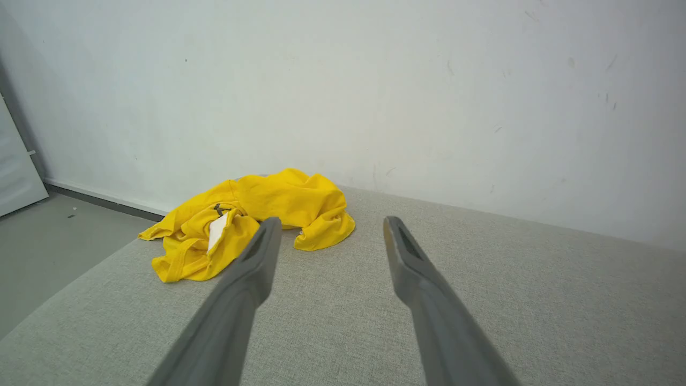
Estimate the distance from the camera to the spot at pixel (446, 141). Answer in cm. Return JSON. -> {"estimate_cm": 54.8}
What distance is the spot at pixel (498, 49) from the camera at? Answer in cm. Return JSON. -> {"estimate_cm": 45.2}
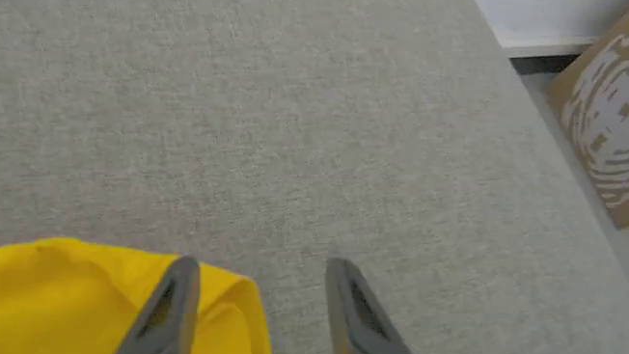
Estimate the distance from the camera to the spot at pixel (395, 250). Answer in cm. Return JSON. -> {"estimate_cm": 16.6}
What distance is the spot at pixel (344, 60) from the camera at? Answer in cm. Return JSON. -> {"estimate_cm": 20.3}
